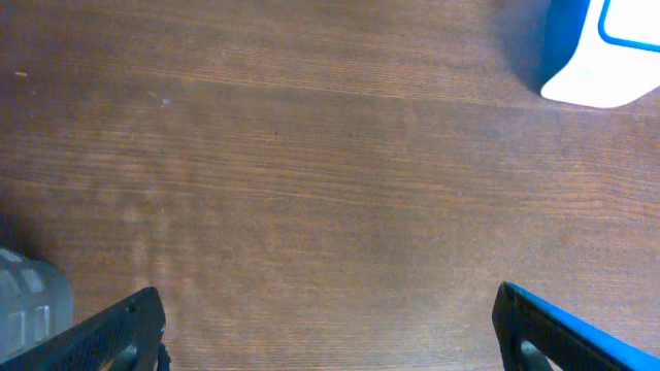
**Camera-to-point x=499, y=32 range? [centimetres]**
34.1 centimeters

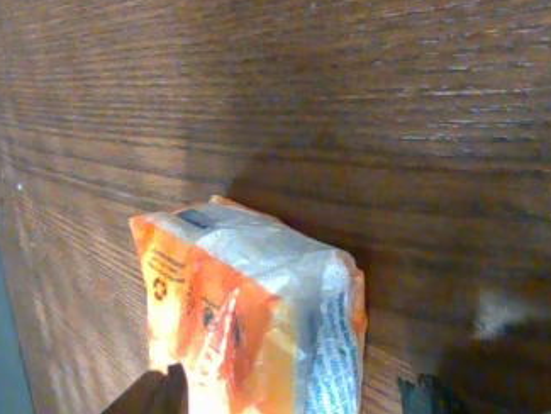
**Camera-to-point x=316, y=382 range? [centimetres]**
9.3 centimeters

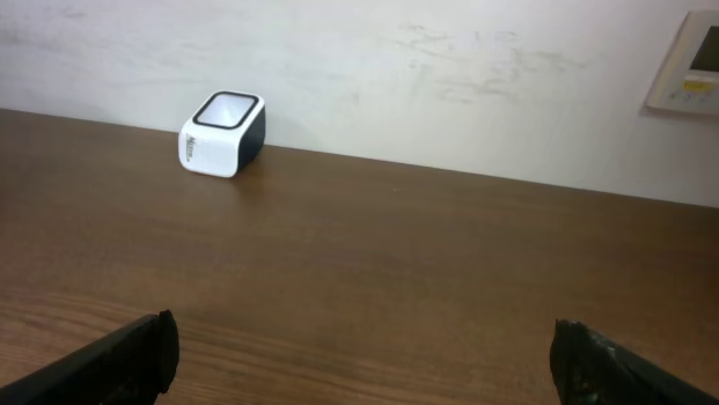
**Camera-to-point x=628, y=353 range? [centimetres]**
7.4 centimeters

